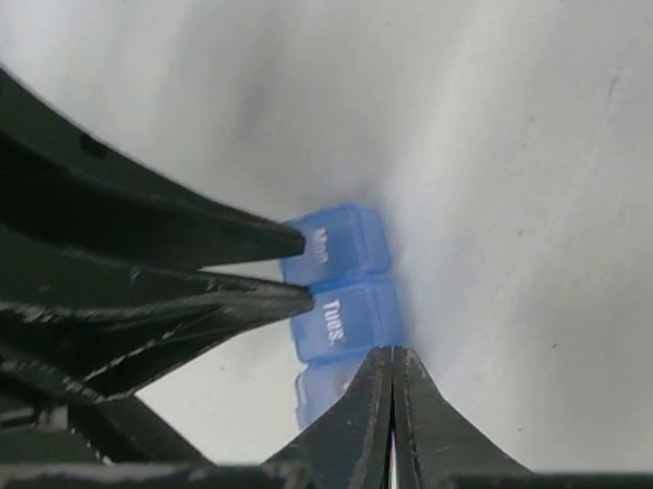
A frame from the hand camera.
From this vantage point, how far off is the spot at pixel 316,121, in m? 0.266 meters
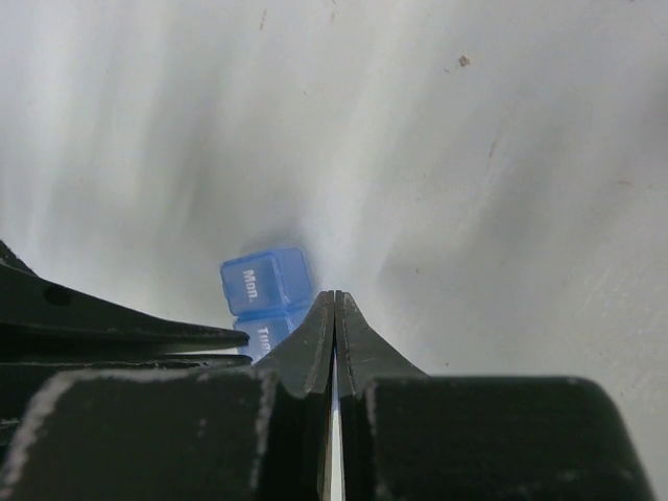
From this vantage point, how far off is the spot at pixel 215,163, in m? 0.227 meters
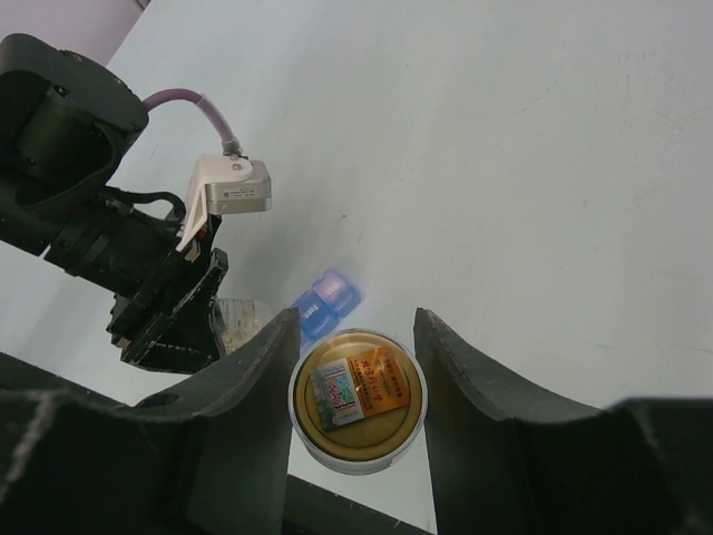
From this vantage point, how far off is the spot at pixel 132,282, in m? 0.285 meters
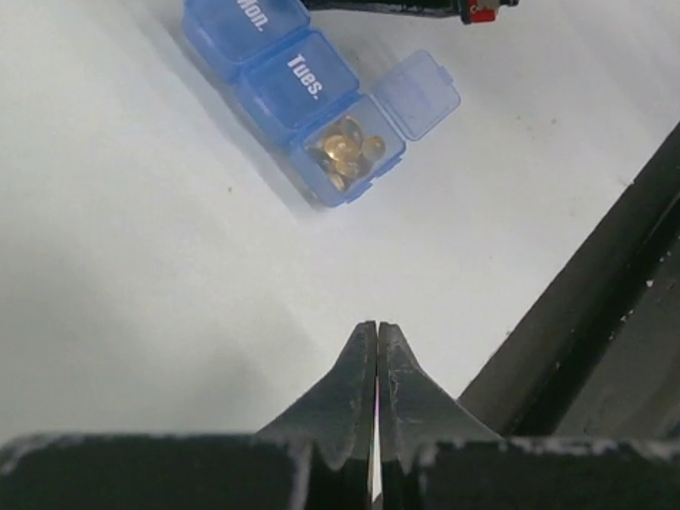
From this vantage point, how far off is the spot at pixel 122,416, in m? 0.166 meters
